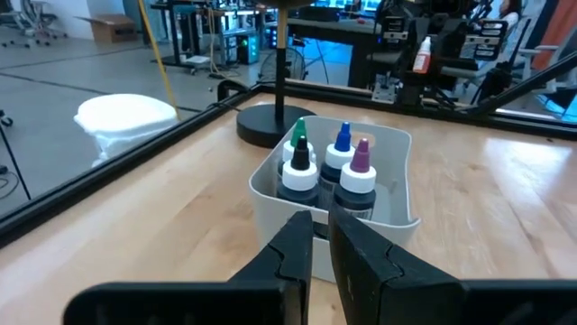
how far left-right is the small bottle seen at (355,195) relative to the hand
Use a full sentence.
Measured sideways from the fingers, the position of the small bottle seen at (355,195) is 41 millimetres to the right.
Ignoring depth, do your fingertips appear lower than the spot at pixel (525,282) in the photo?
Nope.
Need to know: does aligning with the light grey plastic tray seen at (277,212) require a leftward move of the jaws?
Yep
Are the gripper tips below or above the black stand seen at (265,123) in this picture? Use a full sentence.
In the picture, the gripper tips are below the black stand seen at (265,123).
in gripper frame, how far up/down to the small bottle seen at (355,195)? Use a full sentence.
The gripper's vertical error to the small bottle seen at (355,195), expressed in its own frame, is 46 millimetres down.
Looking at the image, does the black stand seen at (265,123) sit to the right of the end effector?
Nope
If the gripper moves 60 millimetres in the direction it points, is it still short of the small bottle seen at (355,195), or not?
Yep
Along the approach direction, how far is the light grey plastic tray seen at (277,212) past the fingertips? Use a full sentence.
Counting only the direction the gripper points, the light grey plastic tray seen at (277,212) is ahead of the jaw tips by 108 millimetres.
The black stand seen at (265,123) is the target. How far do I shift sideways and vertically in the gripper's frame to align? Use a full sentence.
In the gripper frame, pointing the fingers straight at the black stand seen at (265,123) calls for a shift of 55 millimetres to the left and 48 millimetres down.
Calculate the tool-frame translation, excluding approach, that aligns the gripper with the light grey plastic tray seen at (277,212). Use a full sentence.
Aligning the claw with the light grey plastic tray seen at (277,212) in the tool frame takes 21 millimetres to the left and 58 millimetres down.
